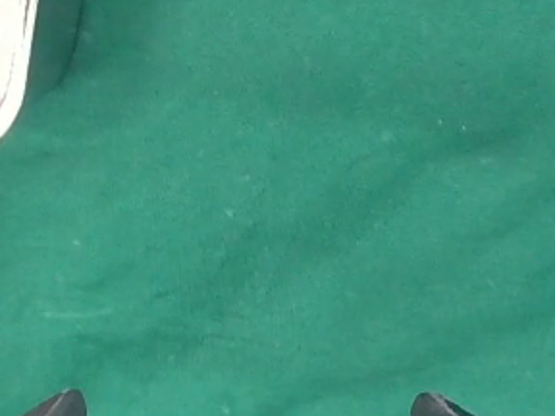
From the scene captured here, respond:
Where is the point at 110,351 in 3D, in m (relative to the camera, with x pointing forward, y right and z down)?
(0.275, -0.062, 0.053)

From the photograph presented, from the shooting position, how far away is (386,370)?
0.831 feet

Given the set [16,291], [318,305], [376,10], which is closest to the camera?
[376,10]

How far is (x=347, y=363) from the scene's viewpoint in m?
0.26

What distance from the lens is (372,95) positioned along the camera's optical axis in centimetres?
22.8

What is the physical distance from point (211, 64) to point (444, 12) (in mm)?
69

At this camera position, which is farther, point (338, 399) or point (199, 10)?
point (338, 399)

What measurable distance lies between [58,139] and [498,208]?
142 millimetres

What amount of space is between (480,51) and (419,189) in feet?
0.14

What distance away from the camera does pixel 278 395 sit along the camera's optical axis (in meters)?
0.26

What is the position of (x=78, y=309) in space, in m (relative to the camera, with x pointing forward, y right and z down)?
(0.273, -0.073, 0.037)

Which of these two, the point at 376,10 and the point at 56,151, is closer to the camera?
the point at 376,10

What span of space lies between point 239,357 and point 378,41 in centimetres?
11.4

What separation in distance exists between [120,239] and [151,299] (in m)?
0.02

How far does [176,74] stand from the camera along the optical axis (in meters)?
0.24

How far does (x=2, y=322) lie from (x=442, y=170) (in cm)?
17.1

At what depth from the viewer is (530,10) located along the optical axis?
0.695ft

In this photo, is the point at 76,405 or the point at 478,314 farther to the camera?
the point at 478,314

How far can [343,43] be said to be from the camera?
0.740 ft

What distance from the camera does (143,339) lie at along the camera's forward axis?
0.886 feet

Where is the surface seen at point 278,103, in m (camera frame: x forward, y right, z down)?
(0.235, 0.000, -0.031)

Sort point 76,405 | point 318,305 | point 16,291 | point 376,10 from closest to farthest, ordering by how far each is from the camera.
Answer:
point 76,405
point 376,10
point 318,305
point 16,291

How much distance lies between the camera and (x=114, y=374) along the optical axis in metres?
0.28
